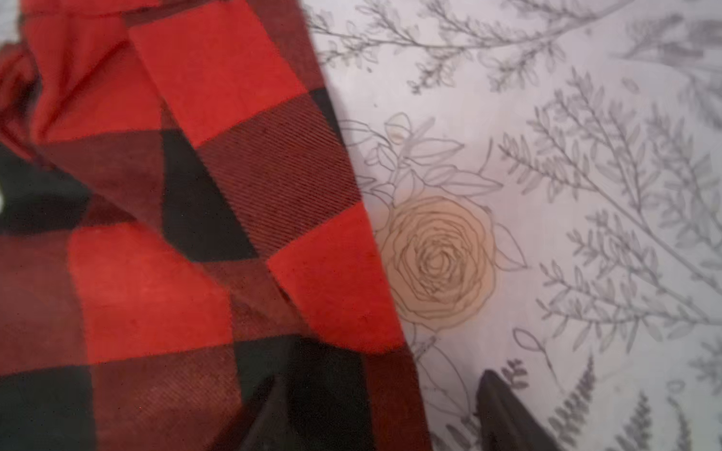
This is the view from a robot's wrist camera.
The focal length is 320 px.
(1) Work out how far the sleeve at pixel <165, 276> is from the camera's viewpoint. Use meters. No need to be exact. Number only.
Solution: 0.10
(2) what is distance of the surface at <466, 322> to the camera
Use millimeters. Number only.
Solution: 100
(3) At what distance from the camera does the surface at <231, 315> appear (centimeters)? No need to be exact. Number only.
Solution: 10
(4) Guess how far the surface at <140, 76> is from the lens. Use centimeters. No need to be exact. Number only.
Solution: 10
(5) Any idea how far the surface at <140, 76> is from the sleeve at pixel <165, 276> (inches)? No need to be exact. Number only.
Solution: 2
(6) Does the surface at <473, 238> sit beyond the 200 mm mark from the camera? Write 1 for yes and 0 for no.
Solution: 0
